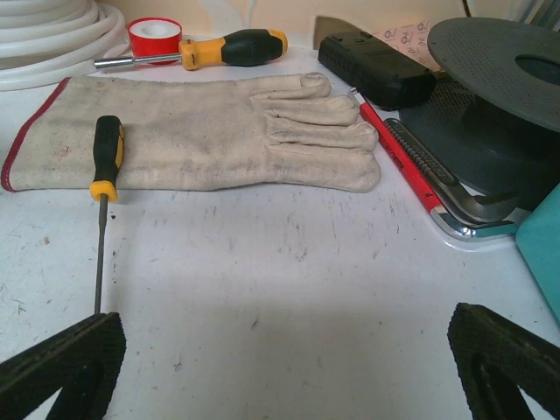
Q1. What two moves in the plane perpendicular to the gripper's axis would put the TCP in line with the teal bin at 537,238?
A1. 0.155 meters right; 0.036 meters down

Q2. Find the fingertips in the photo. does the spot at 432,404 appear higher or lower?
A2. lower

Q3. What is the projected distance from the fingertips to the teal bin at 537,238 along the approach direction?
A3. 0.107 meters

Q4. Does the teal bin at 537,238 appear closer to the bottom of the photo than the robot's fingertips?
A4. no

